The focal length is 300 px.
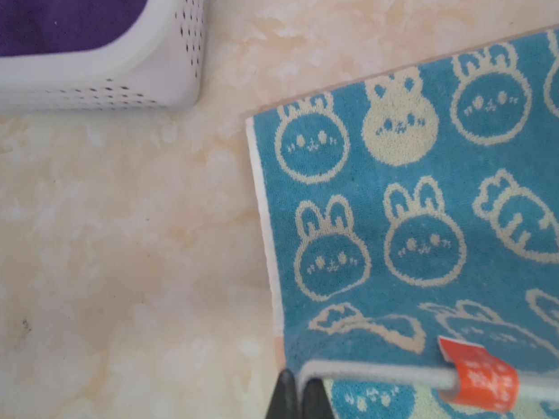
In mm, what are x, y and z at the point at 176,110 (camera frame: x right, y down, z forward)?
(-81, -74, 249)

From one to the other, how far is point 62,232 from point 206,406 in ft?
0.552

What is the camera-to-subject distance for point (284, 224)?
0.687 ft

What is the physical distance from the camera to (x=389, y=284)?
0.611 feet

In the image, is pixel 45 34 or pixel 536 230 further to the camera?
pixel 45 34

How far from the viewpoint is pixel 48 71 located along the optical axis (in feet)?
0.469

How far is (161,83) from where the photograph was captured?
0.191m

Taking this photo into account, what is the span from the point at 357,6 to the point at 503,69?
4.48 inches

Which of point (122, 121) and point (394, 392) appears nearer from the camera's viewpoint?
point (394, 392)

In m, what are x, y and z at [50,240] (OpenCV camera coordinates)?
(-0.180, 0.023, 0.251)

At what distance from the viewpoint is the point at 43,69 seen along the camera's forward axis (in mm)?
144

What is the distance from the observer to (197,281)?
0.221 metres

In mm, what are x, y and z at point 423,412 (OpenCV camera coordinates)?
(88, 116, 178)

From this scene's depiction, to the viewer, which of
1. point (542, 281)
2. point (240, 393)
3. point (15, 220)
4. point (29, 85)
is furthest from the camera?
point (15, 220)

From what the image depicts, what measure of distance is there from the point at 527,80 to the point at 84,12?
12.28 inches

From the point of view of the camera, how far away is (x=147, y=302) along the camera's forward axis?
22.6 centimetres

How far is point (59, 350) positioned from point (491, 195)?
12.66 inches

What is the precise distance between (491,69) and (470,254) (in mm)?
116

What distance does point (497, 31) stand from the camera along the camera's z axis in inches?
8.21

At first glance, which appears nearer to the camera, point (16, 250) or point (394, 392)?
point (394, 392)

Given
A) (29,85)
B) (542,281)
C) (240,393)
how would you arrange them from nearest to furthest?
(29,85), (542,281), (240,393)

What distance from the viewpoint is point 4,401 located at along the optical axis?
0.768ft

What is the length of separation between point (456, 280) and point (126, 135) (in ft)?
0.861
